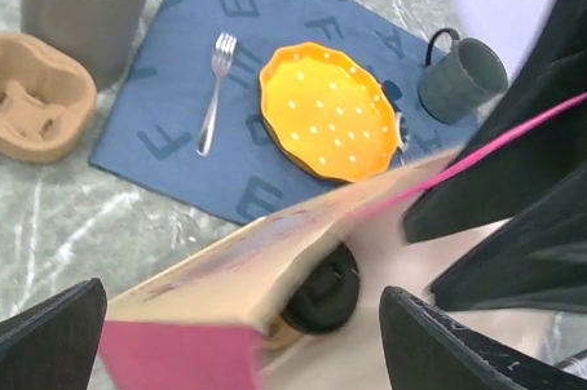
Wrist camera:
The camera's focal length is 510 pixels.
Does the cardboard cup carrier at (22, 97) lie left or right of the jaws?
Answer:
Left.
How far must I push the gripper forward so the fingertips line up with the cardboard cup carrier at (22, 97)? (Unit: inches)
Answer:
Roughly 12.3 inches.
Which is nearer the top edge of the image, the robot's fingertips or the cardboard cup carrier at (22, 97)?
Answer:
The cardboard cup carrier at (22, 97).
